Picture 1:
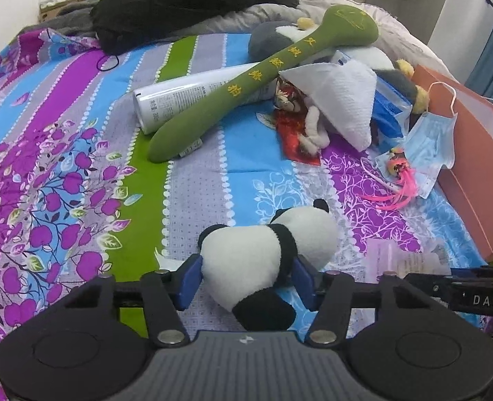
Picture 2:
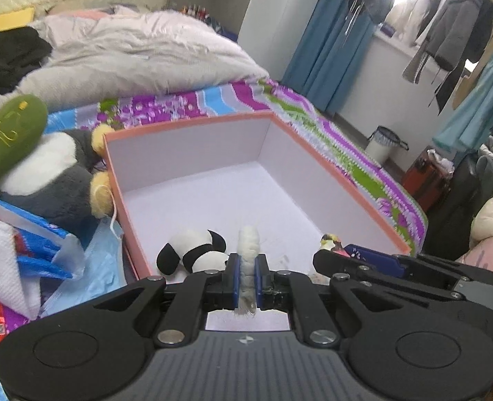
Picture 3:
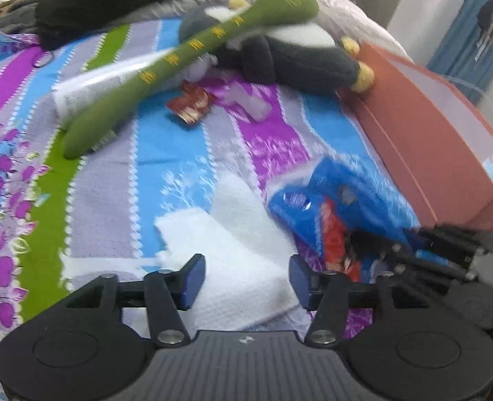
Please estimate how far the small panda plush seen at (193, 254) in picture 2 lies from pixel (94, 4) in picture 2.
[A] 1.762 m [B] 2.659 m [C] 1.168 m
A
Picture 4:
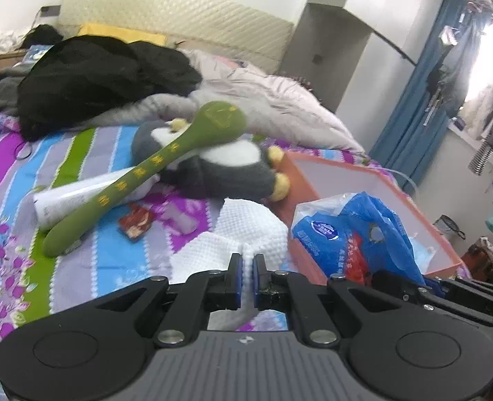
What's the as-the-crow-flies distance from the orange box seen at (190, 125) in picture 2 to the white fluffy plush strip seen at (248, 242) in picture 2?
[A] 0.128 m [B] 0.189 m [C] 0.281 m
C
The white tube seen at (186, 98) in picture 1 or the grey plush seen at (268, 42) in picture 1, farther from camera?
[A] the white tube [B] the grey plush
B
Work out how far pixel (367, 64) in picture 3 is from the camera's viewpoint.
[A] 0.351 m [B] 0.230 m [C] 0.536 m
A
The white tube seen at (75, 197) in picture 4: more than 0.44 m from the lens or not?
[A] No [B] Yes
A
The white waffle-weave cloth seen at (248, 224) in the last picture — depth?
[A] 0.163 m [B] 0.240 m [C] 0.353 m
A
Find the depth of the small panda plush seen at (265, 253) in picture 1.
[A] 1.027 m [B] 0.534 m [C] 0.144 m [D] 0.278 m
C
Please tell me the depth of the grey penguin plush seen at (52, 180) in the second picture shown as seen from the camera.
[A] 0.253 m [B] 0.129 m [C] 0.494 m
A
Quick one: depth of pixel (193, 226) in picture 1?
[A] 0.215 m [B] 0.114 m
A
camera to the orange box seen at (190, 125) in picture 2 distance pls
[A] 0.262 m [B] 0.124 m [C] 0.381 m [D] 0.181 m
C
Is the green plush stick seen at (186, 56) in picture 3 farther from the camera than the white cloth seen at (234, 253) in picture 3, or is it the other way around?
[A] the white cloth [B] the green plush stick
B
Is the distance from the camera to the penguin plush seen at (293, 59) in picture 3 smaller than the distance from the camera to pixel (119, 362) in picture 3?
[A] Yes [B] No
B
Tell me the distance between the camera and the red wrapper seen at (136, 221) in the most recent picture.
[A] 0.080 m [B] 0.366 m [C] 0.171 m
B
